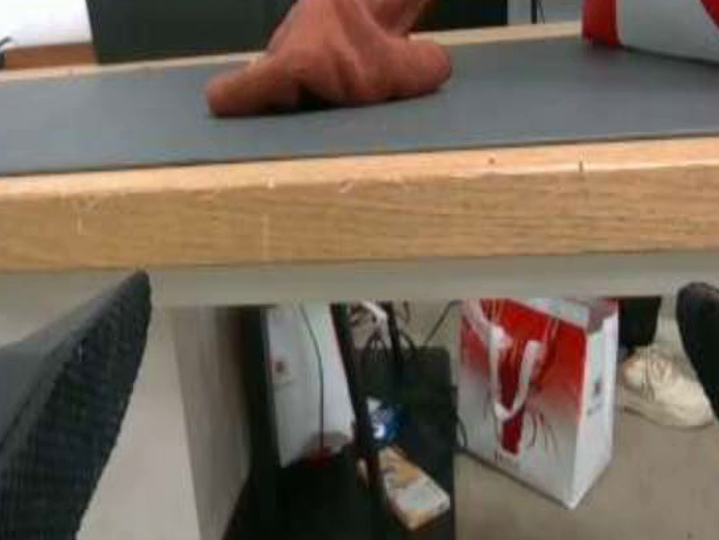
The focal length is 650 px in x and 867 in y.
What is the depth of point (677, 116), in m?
0.236
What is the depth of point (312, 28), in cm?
30.8
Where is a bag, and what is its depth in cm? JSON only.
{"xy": [537, 357], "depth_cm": 127.5}
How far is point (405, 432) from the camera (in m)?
1.389
